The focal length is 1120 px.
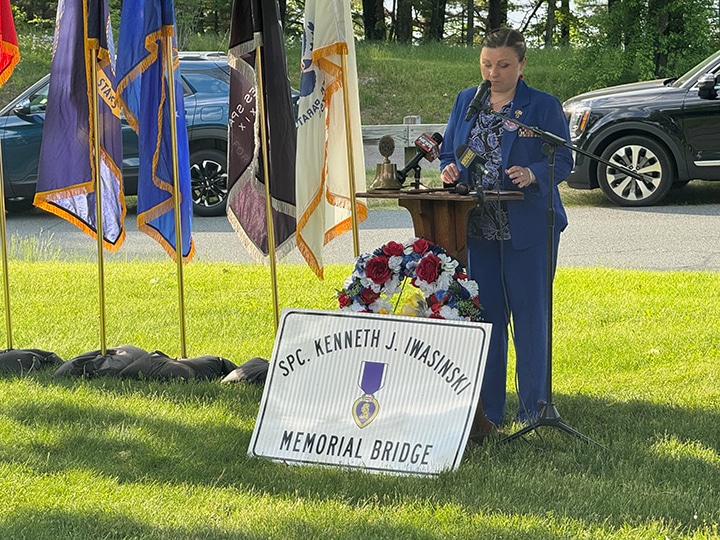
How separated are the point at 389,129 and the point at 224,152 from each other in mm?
3442

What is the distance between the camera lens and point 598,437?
5609mm

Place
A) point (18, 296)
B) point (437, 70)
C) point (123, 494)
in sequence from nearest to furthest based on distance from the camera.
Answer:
point (123, 494)
point (18, 296)
point (437, 70)

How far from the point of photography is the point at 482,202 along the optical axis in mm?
5270

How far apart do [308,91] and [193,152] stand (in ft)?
25.1

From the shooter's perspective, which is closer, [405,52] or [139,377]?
[139,377]

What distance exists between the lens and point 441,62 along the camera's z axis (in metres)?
27.0

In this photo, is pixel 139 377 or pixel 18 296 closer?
pixel 139 377

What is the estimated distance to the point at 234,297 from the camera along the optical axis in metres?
9.32

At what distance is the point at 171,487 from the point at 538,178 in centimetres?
228

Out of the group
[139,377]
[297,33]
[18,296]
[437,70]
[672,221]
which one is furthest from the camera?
[297,33]

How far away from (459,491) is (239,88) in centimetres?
327

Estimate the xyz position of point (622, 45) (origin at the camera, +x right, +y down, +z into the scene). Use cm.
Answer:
(553, -473, 2352)

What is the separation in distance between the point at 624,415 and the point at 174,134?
3.18 m

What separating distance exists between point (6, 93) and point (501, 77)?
62.3 ft

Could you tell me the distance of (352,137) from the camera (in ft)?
22.4

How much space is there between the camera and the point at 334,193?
7.03 m

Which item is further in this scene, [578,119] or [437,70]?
[437,70]

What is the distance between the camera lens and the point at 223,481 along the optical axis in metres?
5.04

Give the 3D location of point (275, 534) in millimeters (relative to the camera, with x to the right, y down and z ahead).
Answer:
(-327, 1023, 4320)

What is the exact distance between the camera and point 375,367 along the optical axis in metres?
5.34

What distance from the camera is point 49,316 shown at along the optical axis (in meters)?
8.78

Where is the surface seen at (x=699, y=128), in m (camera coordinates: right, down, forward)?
(4.20, -1.75, 13.80)
